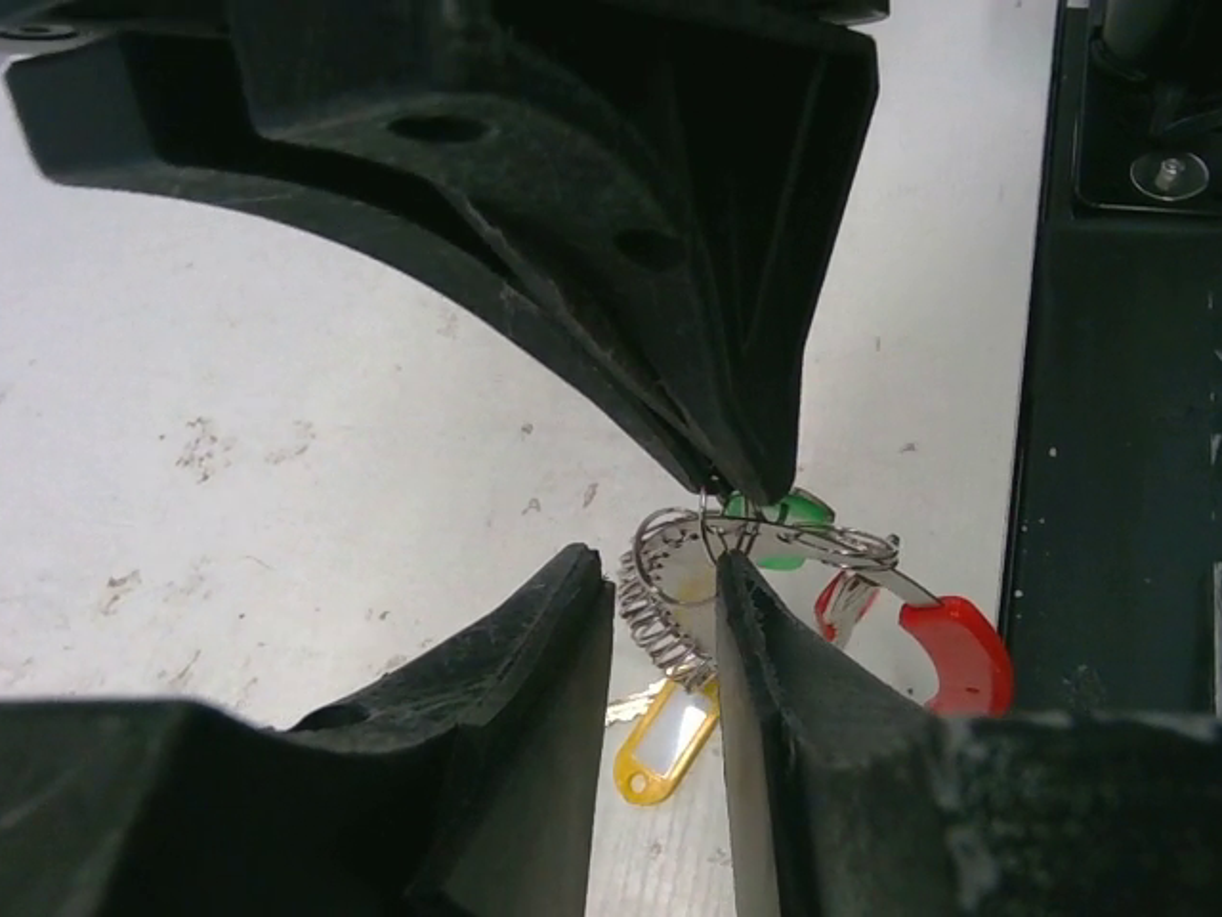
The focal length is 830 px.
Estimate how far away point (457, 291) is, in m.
0.113
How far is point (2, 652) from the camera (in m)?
0.343
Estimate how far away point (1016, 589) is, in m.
0.282
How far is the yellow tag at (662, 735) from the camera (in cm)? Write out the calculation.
Physical size ~ 2.2 cm
Edges: (640, 721), (696, 758)
Size in pixels = sqrt((696 - 640)**2 + (758 - 721)**2) = 67 px
Depth = focal length * physical size / size in pixels = 830 * 2.2 / 67 = 27.3 cm
